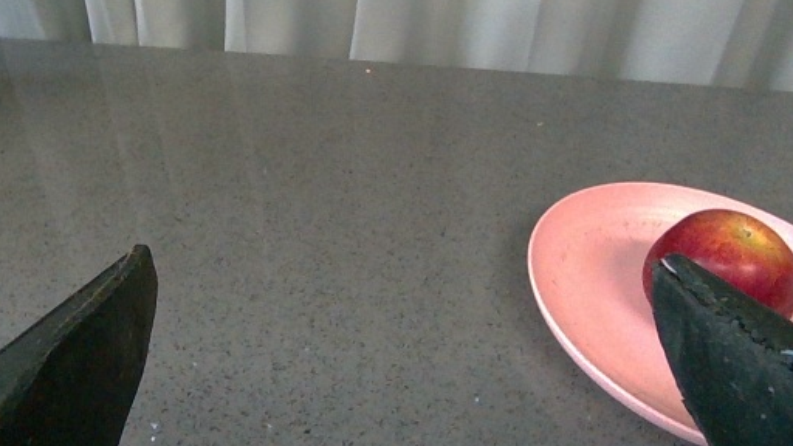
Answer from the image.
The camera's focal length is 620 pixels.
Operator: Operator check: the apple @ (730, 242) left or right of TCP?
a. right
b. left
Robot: a
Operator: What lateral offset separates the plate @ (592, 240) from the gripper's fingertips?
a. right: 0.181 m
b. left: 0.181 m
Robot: a
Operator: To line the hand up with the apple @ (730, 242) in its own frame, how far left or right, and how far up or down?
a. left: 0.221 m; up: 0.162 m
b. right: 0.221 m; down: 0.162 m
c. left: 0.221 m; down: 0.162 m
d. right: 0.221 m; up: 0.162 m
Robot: b
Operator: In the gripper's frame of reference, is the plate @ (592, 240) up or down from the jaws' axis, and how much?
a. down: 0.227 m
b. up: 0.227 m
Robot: a
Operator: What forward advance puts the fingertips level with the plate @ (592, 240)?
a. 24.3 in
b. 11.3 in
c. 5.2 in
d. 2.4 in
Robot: b
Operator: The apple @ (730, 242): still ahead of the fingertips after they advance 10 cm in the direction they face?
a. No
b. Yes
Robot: b
